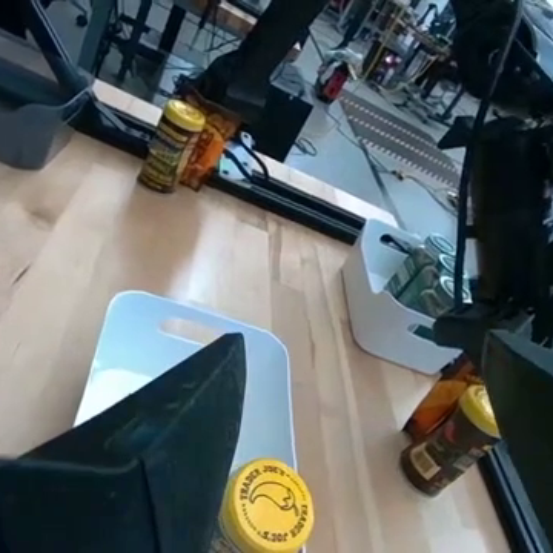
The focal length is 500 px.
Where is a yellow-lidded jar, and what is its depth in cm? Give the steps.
Position in the image: (183, 120)
Endpoints: (152, 188), (189, 105)
Size in pixels = sqrt((189 - 152)^2 + (188 - 105)^2) = 91 px
True size: about 11.2 cm
Depth = focal length * true size / size in pixels = 500 * 11.2 / 91 = 61.5 cm
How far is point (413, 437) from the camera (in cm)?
51.5
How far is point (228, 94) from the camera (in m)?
0.600
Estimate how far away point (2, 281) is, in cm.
41.0
